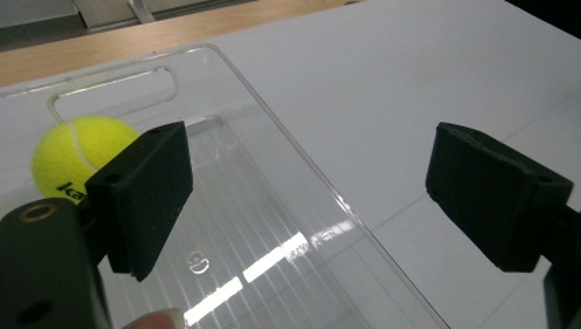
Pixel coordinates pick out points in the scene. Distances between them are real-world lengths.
The direct distance between point column 313, row 285 and point column 236, row 222 works out to 71 millimeters.
The direct distance between point column 489, row 314 and point column 118, row 262 works out to 239 millimeters.
The direct distance between point column 451, row 137 and point column 180, row 44 works out to 392 millimeters.
The camera sees point column 313, row 285 at a depth of 202 millimeters.
The range from the camera to point column 99, row 26 is 1517 millimeters.
From the viewpoint of this photo, point column 236, row 222 is 222 millimeters away.
